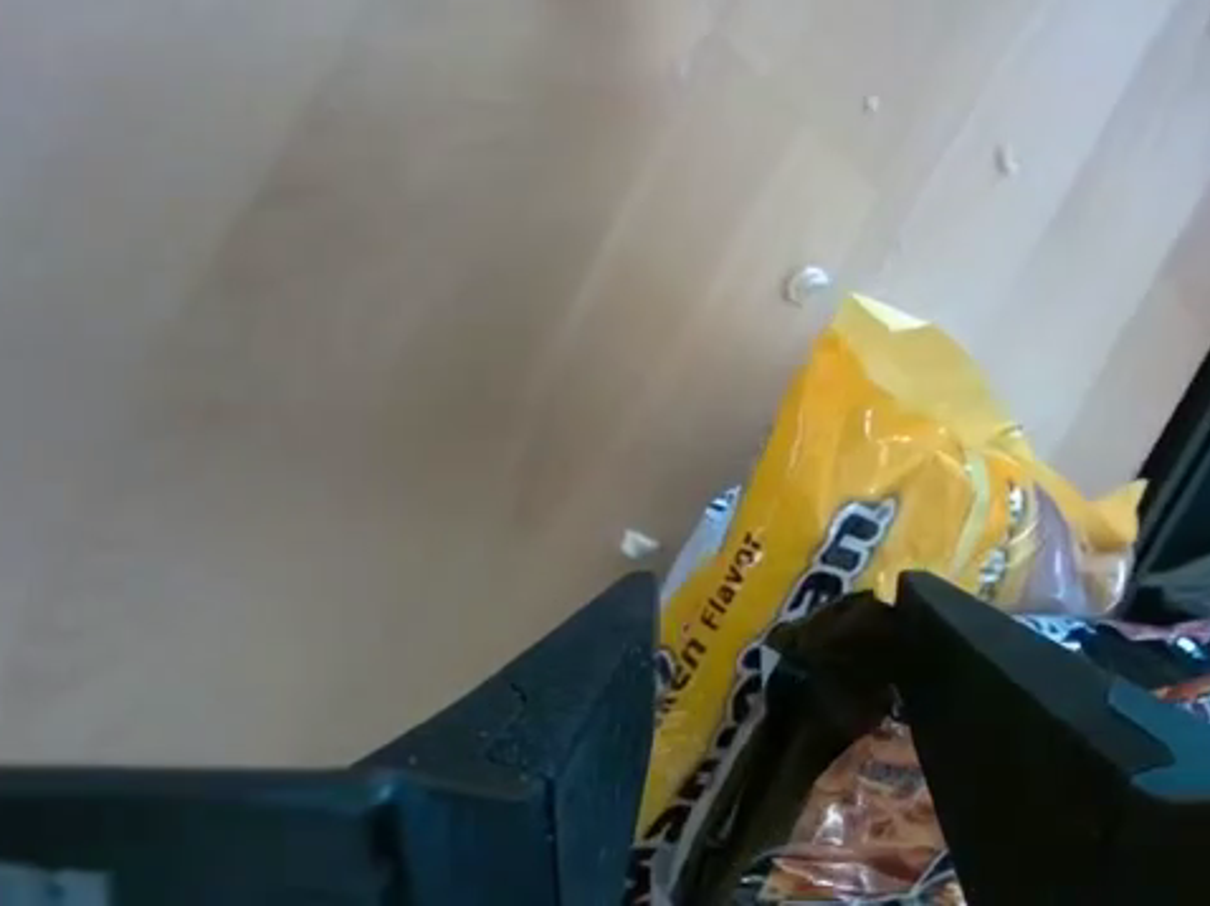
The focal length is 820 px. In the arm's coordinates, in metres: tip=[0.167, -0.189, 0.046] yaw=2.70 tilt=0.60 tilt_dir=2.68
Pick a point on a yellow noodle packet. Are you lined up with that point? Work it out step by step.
Yellow noodle packet: pixel (856, 542)
Going straight down, the gripper lands at: (773, 601)
Error right in the image ≈ 0.009 m
Error up in the image ≈ 0.009 m
Image right, in the arm's axes = (cos(yaw), sin(yaw)) = (cos(2.70), sin(2.70)) = (-0.904, 0.427)
Image up, in the arm's axes = (-sin(yaw), cos(yaw)) = (-0.427, -0.904)
Move = error right × image right + error up × image up = 0.009 × (-0.904, 0.427) + 0.009 × (-0.427, -0.904) = (-0.012, -0.004) m
Goal = tip + move = (0.167, -0.189) + (-0.012, -0.004) = (0.155, -0.193) m
Distance to move = √((-0.012)² + (-0.004)²) = 0.013 m
Lined up (within 0.02 m)? 0.013 < 0.02, so yes
